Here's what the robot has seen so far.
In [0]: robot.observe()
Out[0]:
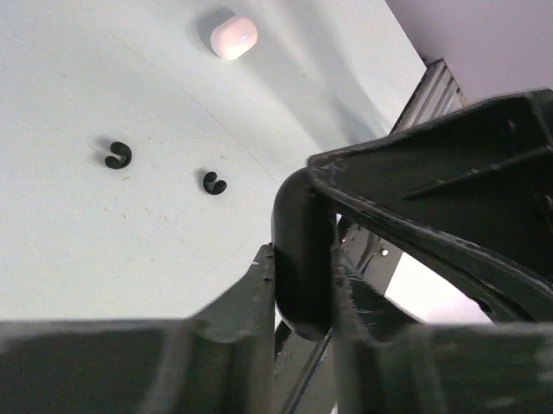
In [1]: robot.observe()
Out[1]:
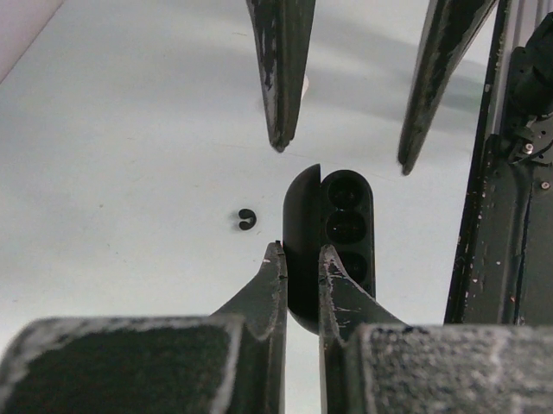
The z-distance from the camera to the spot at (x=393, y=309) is 0.42 metres.
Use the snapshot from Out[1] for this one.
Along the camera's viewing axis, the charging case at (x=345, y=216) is 0.16 metres out.
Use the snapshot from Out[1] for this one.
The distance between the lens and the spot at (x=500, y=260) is 0.43 metres.
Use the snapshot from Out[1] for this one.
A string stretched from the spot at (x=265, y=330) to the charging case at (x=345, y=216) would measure 0.09 metres.
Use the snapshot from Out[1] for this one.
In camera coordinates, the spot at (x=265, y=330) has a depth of 0.07 metres.
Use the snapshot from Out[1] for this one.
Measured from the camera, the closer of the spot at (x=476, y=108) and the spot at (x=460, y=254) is the spot at (x=460, y=254).
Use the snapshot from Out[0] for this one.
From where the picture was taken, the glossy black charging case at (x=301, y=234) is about 0.14 metres away.
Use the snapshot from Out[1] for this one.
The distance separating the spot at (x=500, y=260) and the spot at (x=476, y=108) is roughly 0.23 metres.
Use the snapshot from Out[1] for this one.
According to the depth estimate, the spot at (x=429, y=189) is 0.48 metres from the camera.
